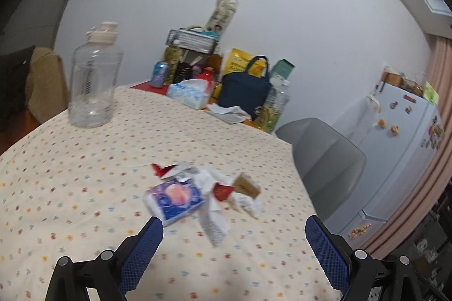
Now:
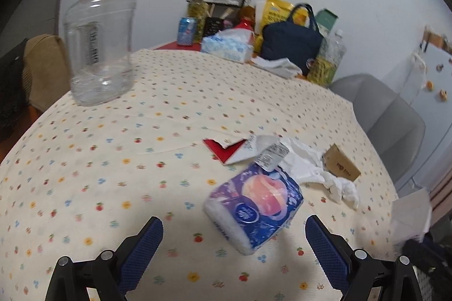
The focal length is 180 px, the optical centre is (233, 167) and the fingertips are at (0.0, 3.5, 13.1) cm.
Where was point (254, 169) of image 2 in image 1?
[174, 180]
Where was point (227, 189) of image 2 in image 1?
[156, 189]
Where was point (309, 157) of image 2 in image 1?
[220, 180]
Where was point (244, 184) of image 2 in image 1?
[166, 188]
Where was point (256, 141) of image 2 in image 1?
[182, 165]
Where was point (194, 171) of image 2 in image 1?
[142, 180]
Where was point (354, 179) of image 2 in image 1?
[255, 197]
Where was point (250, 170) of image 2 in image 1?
[171, 180]
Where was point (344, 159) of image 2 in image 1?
[246, 181]
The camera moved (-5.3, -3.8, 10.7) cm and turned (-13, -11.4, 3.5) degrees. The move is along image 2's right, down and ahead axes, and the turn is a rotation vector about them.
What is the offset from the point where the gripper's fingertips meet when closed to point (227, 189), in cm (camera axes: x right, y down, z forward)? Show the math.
In image 1: (156, 189)
Lens distortion: small
Without the rotation = (156, 189) rotated by (13, 11.4, -3.5) degrees = (196, 151)
Parallax in y = 151 - 189 = -38 px
Pixels from centre = 151 - 167 = -16 px
Depth = (focal length * move down - pixels from centre * move ahead) / parallax = (180 * (-3.8) - (-16) * 10.7) / (-38) = (-684 - (-171.2)) / (-38) = -512.8 / (-38) = 13.5 cm
Right of the camera = (x - centre x) * depth / focal length = (227 - 233) * 13.5 / 180 = -0.5 cm
Down from the camera = (y - centre y) * depth / focal length = (189 - 167) * 13.5 / 180 = 1.6 cm
From the fingertips = (right, down, depth) - fingertips = (-0.5, 1.6, 13.5) - (0.0, 3.5, 13.1) = (-0.5, -1.9, 0.4) cm
Between the fingers? maybe
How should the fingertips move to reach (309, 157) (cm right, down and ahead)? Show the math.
In image 1: (220, 180)
Lens distortion: too large to triangulate
Depth ≈ 20.9 cm
Right of the camera ≈ 9.5 cm
Down from the camera ≈ -1.3 cm
From the fingertips = (right, down, depth) - fingertips = (9.5, -1.3, 20.9) - (0.0, 3.5, 13.1) = (9.5, -4.8, 7.8) cm
Between the fingers? no
